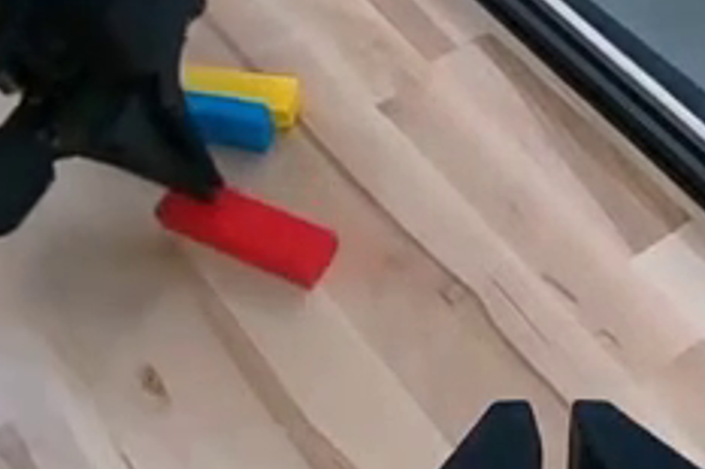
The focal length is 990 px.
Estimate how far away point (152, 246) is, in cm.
49.9
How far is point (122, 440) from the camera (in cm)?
44.2
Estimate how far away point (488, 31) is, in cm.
58.5
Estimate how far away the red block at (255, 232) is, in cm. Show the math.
Physical size ≈ 8.9 cm
Endpoints: (167, 195), (328, 263)
Size in the image = √((328 − 167)² + (263 − 195)²) = 175 px
Depth = focal length × physical size ÷ size in the image = 990 × 8.9 ÷ 175 = 50.3 cm
